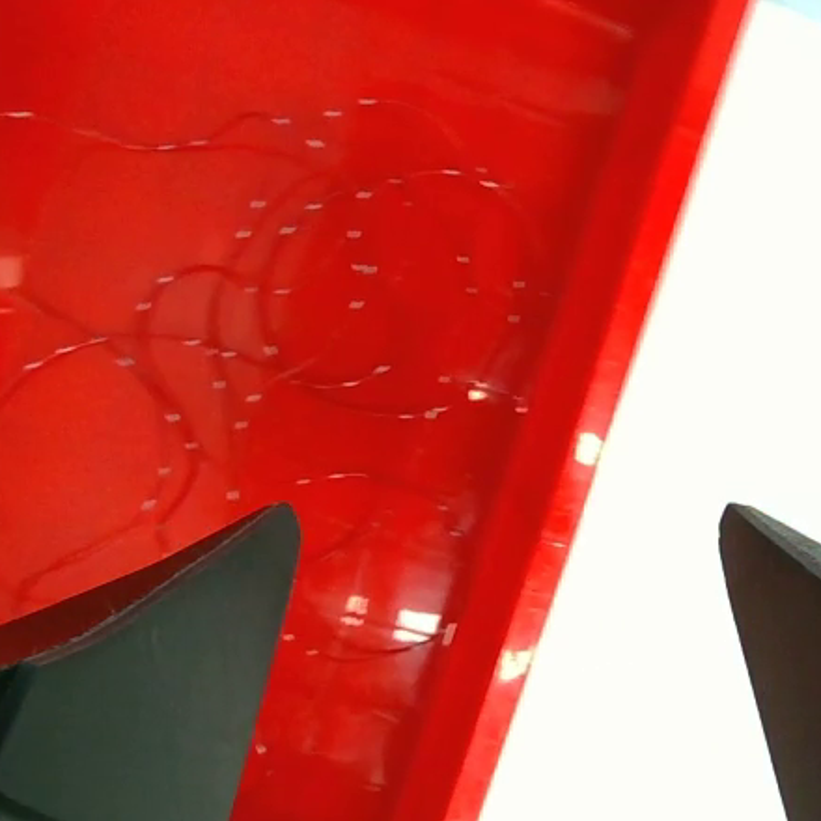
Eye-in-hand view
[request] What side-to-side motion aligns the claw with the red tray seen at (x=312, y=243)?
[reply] 8.2 cm to the left
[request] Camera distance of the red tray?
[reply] roughly 30.1 cm
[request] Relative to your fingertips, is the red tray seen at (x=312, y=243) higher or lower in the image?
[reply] higher
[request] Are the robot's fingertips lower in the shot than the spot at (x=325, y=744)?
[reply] no
